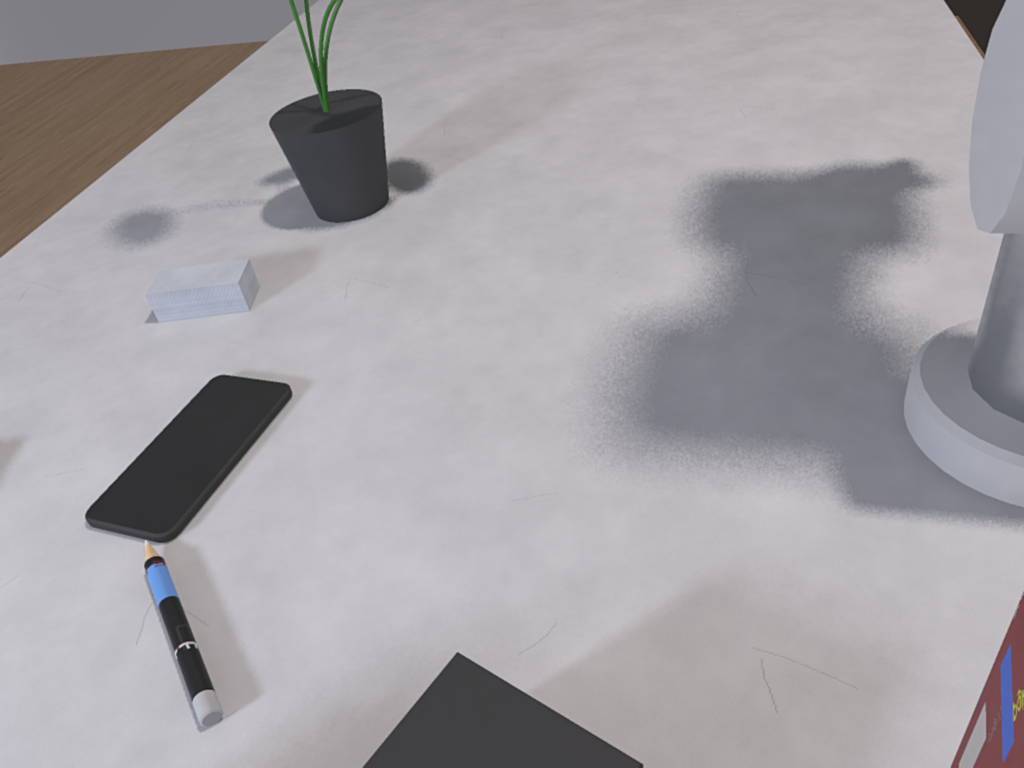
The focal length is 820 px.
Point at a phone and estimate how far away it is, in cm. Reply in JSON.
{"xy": [188, 459], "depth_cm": 54.8}
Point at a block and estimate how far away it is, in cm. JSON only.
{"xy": [203, 291], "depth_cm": 68.7}
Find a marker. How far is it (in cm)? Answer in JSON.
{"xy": [182, 640], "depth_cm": 43.1}
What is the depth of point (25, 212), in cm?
335.7
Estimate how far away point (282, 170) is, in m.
0.927
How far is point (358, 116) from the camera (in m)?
0.749
